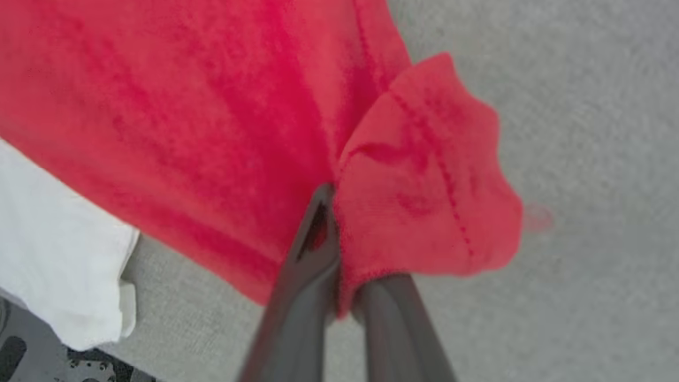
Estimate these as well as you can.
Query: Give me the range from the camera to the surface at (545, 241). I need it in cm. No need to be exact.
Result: About 20 cm
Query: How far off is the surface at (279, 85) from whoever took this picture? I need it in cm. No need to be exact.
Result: About 16 cm
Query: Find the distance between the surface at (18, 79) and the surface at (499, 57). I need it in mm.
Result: About 194 mm
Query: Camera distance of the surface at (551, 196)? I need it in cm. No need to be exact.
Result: About 19 cm
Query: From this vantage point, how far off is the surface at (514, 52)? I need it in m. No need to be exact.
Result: About 0.18 m
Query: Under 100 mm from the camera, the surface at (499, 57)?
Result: Nope
